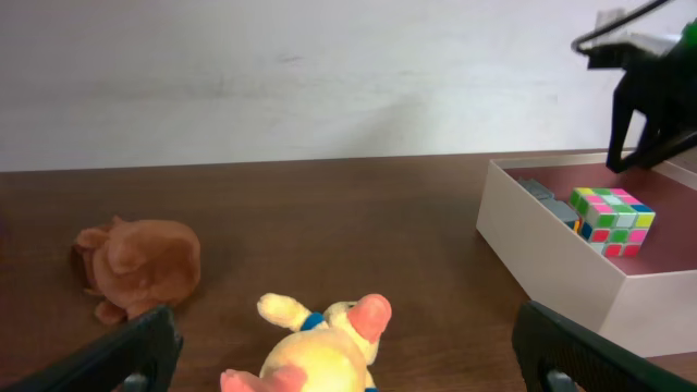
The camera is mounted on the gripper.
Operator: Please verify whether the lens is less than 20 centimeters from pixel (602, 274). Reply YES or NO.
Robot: NO.
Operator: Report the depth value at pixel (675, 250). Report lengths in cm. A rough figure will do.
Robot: 37
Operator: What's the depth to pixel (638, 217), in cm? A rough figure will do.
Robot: 36
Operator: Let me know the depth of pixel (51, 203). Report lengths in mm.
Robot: 482
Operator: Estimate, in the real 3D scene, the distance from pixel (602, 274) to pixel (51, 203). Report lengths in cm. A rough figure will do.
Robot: 64
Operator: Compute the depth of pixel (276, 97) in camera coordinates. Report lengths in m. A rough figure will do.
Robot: 0.55
